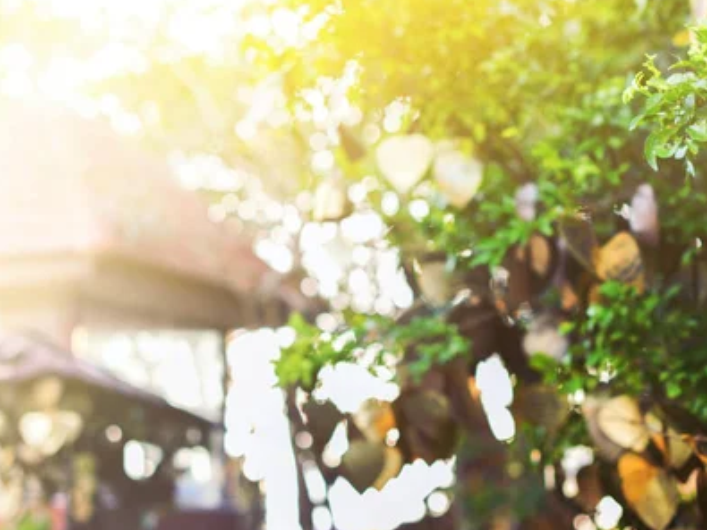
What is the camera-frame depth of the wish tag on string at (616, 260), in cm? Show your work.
Opposite edges: (622, 231), (622, 283)
Real span across the line of sight ~ 18.3 cm
Span in the image = 283 - 231 = 52 px
Focal length ~ 1290 px
Distance = focal length * real span / span in the image = 1290 * 18.3 / 52 = 454.0 cm
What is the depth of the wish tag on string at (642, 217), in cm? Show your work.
Opposite edges: (644, 183), (644, 243)
Real span across the line of sight ~ 20.8 cm
Span in the image = 243 - 183 = 60 px
Distance = focal length * real span / span in the image = 1290 * 20.8 / 60 = 447.2 cm
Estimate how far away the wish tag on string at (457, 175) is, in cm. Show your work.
Opposite edges: (456, 143), (456, 207)
Real span across the line of sight ~ 24.2 cm
Span in the image = 207 - 143 = 64 px
Distance = focal length * real span / span in the image = 1290 * 24.2 / 64 = 487.8 cm
